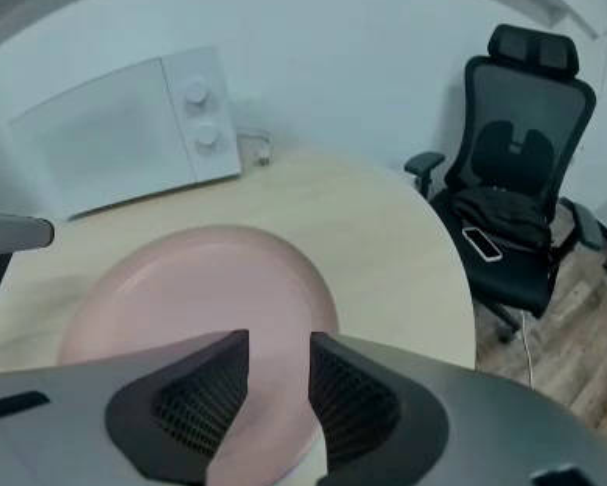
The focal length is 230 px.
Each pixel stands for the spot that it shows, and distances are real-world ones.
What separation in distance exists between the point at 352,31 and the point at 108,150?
2.684ft

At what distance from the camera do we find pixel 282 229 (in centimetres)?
33.0

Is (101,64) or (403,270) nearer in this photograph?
(403,270)

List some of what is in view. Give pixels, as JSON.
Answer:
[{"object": "pink plate", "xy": [195, 290]}]

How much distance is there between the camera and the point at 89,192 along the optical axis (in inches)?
14.10

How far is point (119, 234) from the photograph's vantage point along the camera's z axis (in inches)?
13.44

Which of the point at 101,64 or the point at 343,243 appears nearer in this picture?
the point at 343,243

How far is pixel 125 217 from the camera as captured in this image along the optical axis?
37.9 cm

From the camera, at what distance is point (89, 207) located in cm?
37.5

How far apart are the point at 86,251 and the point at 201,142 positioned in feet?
0.927

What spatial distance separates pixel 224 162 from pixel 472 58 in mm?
1016

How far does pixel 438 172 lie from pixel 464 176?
0.198 meters

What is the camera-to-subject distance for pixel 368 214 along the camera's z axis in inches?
13.70

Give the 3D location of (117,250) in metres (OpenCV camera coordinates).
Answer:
(-0.295, 0.016, 0.312)

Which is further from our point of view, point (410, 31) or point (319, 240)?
point (410, 31)

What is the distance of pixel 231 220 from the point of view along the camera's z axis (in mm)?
352

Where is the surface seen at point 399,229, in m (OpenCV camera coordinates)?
(0.133, -0.017, 0.316)

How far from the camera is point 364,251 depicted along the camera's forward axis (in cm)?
29.1
